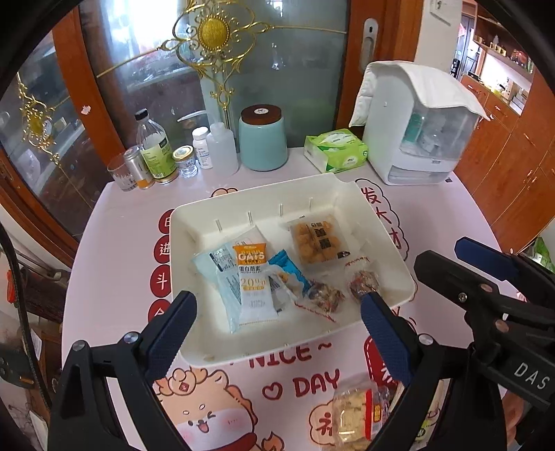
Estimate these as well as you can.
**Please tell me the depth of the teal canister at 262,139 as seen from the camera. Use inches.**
Approximately 16.4 inches.

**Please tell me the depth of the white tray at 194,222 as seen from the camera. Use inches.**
Approximately 14.1 inches.

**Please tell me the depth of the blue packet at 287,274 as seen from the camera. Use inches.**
Approximately 11.7 inches.

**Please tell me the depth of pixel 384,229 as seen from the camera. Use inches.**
Approximately 11.6 inches.

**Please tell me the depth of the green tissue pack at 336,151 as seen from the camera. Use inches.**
Approximately 17.3 inches.

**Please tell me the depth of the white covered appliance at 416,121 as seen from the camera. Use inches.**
Approximately 14.3 inches.

